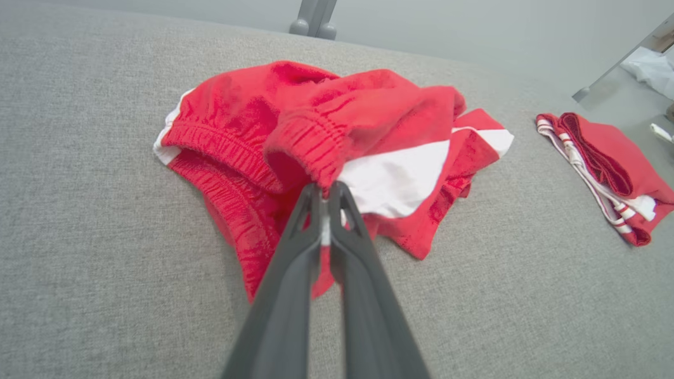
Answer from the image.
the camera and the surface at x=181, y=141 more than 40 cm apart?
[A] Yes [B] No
[B] No
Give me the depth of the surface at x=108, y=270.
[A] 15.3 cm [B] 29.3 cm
[A] 15.3 cm
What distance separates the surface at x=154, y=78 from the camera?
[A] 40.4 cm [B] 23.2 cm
[B] 23.2 cm
